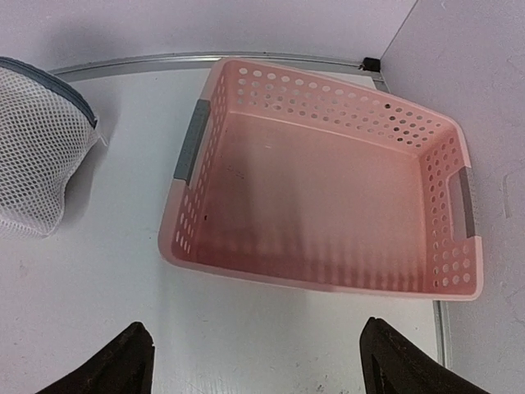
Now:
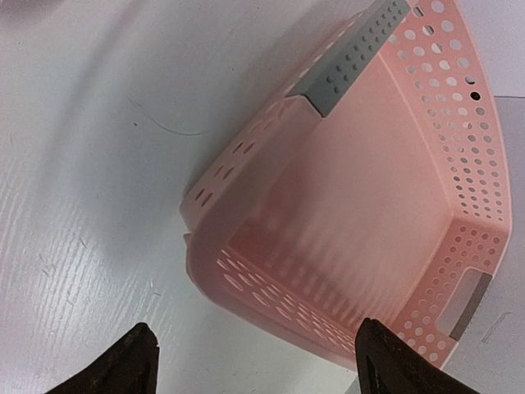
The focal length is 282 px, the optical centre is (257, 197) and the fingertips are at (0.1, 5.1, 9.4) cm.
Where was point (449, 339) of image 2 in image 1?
[468, 239]
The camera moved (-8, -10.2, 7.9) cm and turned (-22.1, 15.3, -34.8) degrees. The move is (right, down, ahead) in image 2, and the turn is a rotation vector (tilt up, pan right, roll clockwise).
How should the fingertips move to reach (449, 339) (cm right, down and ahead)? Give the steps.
Same point in image 1: (468, 239)
Lens distortion: too large to triangulate
Depth by eye ≈ 21.6 cm
Right of the camera ≈ 19.7 cm
Down from the camera ≈ 14.4 cm
Offset = (right, down, depth) − fingertips = (19.7, 14.4, 21.6) − (0.1, 5.1, 9.4) = (19.6, 9.3, 12.2) cm
Would closing now pinch that exact spot? no
